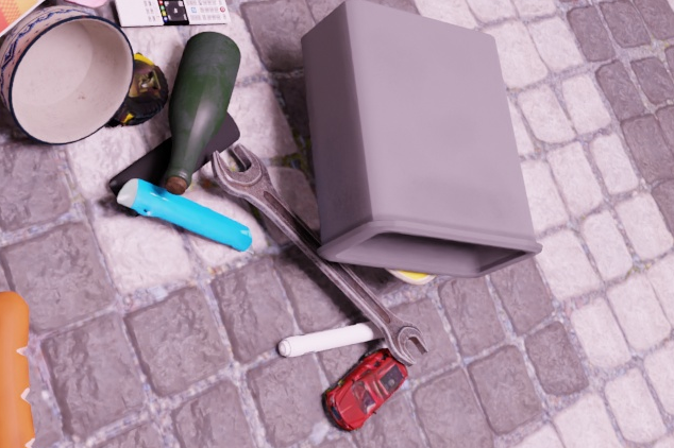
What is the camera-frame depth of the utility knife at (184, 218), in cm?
85.5
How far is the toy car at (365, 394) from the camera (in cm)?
88.1
